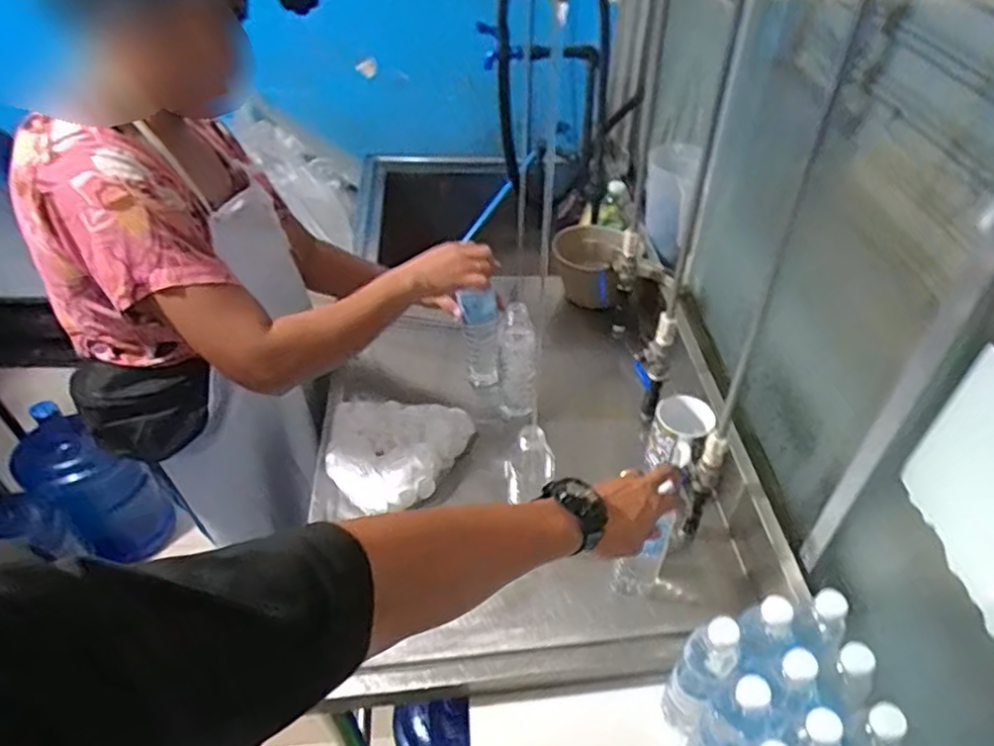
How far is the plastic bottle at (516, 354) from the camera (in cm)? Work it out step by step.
Edges: (518, 302), (518, 419)
True size ≈ 18.8 cm
Apparent size = 419 - 302 = 117 px
Focal length ≈ 640 px
Distance from the camera = focal length * true size / apparent size = 640 * 18.8 / 117 = 102.8 cm
